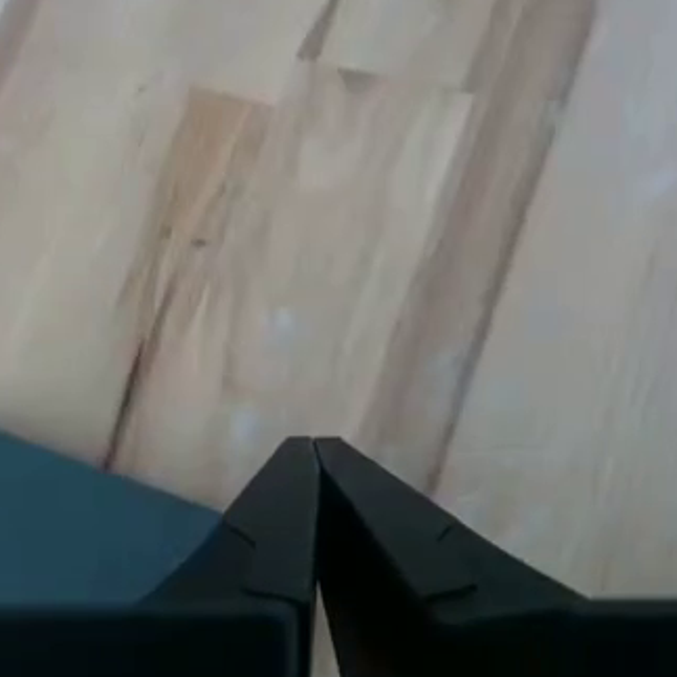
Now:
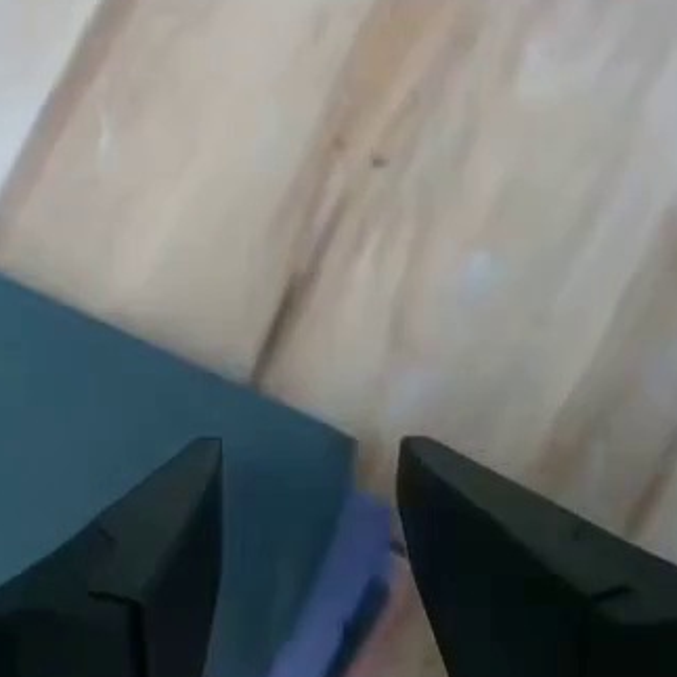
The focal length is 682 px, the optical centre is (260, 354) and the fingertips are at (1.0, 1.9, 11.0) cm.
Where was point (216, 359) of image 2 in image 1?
[82, 427]
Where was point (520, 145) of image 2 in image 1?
[306, 222]
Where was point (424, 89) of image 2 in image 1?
[229, 182]
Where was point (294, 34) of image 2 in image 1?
[120, 144]
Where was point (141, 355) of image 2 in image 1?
[16, 450]
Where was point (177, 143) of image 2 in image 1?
[28, 242]
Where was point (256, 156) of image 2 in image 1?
[99, 247]
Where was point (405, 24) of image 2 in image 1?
[208, 132]
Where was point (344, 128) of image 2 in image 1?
[169, 218]
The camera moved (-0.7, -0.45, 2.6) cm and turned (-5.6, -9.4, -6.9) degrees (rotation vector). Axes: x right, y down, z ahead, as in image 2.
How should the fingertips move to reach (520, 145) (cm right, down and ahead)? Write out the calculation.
Same point in image 1: (306, 222)
Lens distortion: small
Corrected for the turn = (306, 222) rotated by (5.6, 9.4, 6.9) degrees = (444, 160)
Shift in x = 444 - 520 = -76 px
Pixels from centre = 444 - 260 = 184 px
Depth = (focal length × move right - pixels from centre × move ahead) / shift = (682 × (-0.7) - 184 × 2.6) / (-76) = (-477.4 - 478.4) / (-76) = -955.8 / (-76) = 12.6 cm
Right of the camera = (x - centre x) × depth / focal length = (520 - 260) × 12.6 / 682 = 4.8 cm
Down from the camera = (y - centre y) × depth / focal length = (145 - 354) × 12.6 / 682 = -3.9 cm
Offset = (right, down, depth) - fingertips = (4.8, -3.9, 12.6) - (1.0, 1.9, 11.0) = (3.8, -5.8, 1.6) cm
Between the fingers? no
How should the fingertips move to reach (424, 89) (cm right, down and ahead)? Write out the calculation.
Same point in image 1: (229, 182)
Lens distortion: small
Corrected for the turn = (229, 182) rotated by (5.6, 9.4, 6.9) degrees = (368, 112)
Shift in x = 368 - 424 = -56 px
Pixels from centre = 368 - 260 = 108 px
Depth = (focal length × move right - pixels from centre × move ahead) / shift = (682 × (-0.7) - 108 × 2.6) / (-56) = (-477.4 - 280.8) / (-56) = -758.2 / (-56) = 13.5 cm
Right of the camera = (x - centre x) × depth / focal length = (424 - 260) × 13.5 / 682 = 3.2 cm
Down from the camera = (y - centre y) × depth / focal length = (89 - 354) × 13.5 / 682 = -5.2 cm
Offset = (right, down, depth) - fingertips = (3.2, -5.2, 13.5) - (1.0, 1.9, 11.0) = (2.2, -7.1, 2.5) cm
Between the fingers? no
